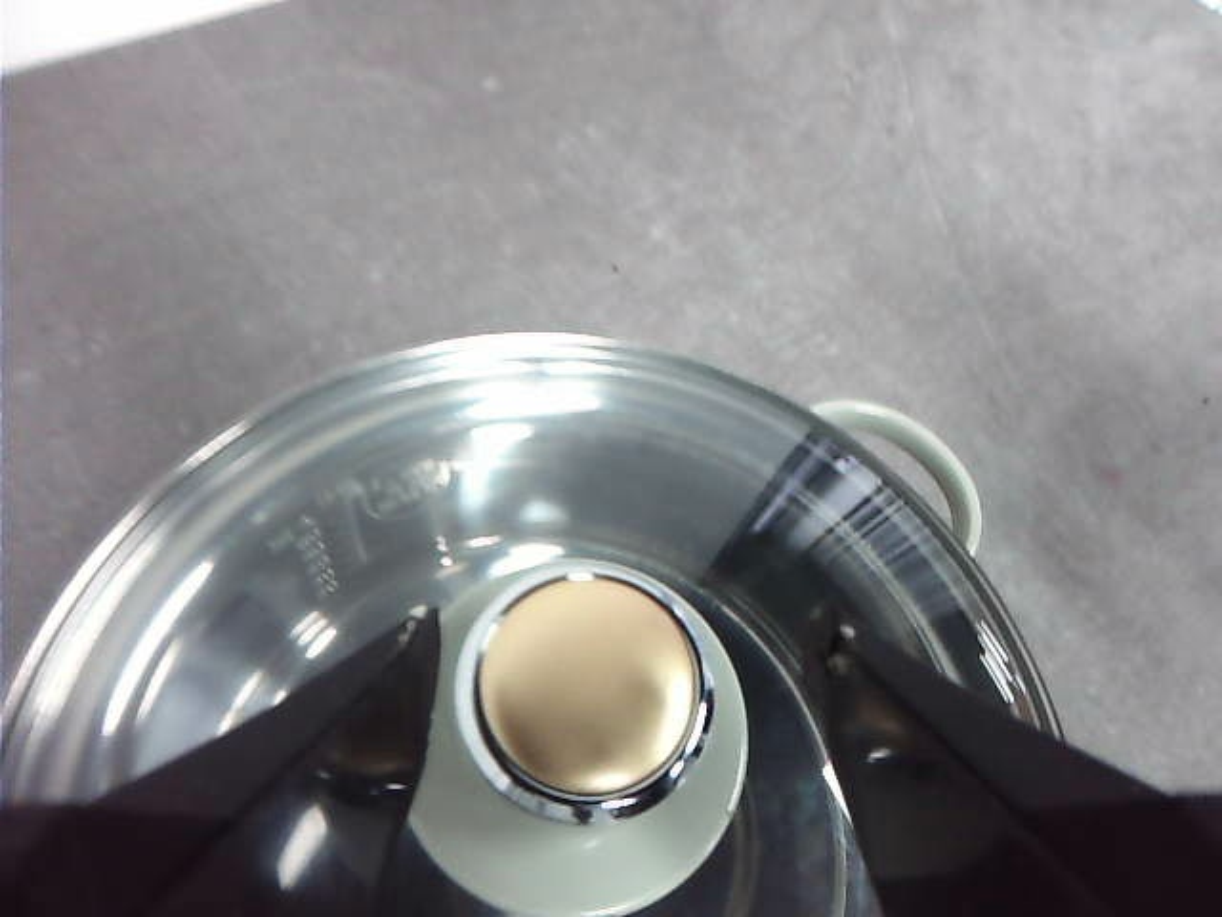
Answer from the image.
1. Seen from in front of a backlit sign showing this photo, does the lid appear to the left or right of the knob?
left
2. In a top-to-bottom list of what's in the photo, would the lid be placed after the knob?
no
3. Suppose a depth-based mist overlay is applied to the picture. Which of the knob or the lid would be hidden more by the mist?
the lid
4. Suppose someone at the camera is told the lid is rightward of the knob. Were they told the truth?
no
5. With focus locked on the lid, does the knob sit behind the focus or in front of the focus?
in front of the focus
